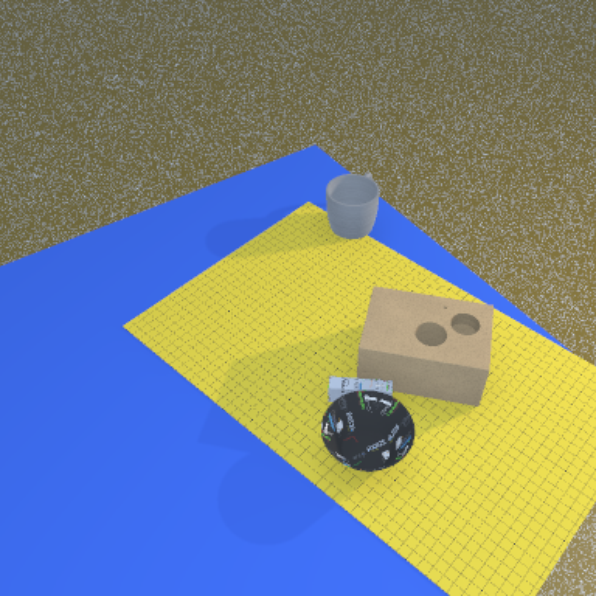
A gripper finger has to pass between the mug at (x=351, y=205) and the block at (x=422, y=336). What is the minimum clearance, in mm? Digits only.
184
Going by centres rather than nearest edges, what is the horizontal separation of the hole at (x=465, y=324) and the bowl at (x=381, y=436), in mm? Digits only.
197
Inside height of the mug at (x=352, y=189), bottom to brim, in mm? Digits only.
72
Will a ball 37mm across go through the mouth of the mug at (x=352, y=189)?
yes
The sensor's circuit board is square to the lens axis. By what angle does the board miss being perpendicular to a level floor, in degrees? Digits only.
46
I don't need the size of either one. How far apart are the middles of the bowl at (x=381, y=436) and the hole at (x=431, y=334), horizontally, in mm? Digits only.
153
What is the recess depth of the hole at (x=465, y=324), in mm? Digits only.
22
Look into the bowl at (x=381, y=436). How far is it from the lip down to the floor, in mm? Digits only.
46
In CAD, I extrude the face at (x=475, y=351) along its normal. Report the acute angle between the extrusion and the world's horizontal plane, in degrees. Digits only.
90
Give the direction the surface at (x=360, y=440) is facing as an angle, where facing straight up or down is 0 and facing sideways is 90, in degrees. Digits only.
0
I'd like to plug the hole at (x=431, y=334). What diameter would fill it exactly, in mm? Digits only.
42
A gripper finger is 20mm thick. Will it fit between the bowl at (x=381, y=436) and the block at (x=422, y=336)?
yes
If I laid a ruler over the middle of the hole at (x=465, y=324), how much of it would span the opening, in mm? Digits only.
40
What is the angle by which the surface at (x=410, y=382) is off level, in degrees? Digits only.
90
